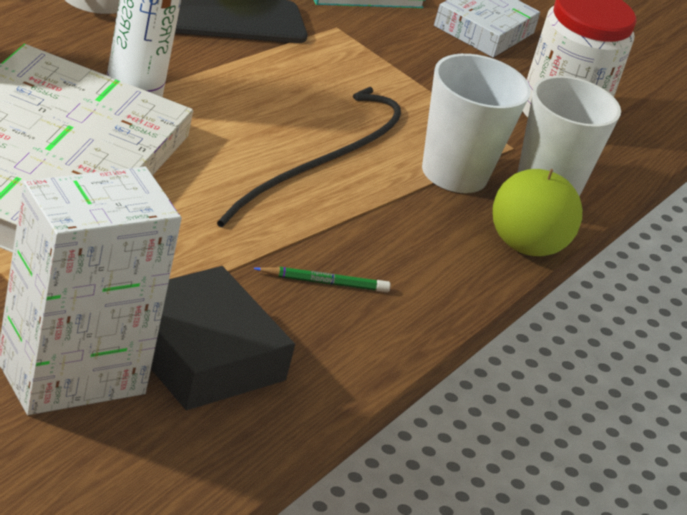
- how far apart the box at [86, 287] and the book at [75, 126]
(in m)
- Roughly 0.34m
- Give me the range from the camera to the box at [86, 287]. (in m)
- Roughly 1.37m
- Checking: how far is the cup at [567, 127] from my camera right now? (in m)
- Roughly 1.72m
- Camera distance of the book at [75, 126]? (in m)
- Roughly 1.68m
